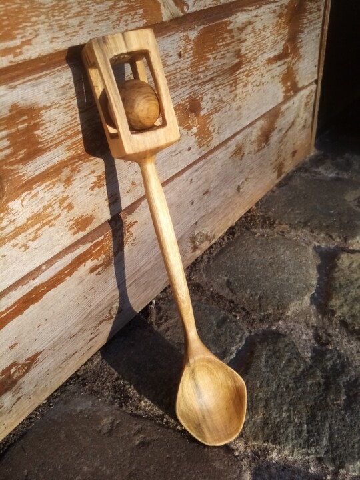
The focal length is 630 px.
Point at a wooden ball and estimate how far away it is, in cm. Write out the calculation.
Position in the image: (139, 104)
Endpoints: (130, 80), (147, 128)
Size in the image = √((147 - 130)² + (128 - 80)²) = 51 px
Physical size ≈ 3.2 cm
Depth = focal length · physical size / size in the image = 630 · 3.2 / 51 = 39.5 cm
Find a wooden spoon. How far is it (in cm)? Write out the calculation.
Position in the image: (203, 369)
Endpoints: (116, 35), (223, 442)
Size in the image = √((223 - 116)² + (442 - 35)²) = 421 px
Physical size ≈ 28.9 cm
Depth = focal length · physical size / size in the image = 630 · 28.9 / 421 = 43.2 cm
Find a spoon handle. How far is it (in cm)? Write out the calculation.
Position in the image: (168, 246)
Endpoints: (147, 158), (193, 341)
Size in the image = √((193 - 147)² + (341 - 158)²) = 189 px
Physical size ≈ 12.9 cm
Depth = focal length · physical size / size in the image = 630 · 12.9 / 189 = 43.0 cm
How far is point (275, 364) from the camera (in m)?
0.476
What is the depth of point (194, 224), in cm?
56.5
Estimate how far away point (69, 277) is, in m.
0.449
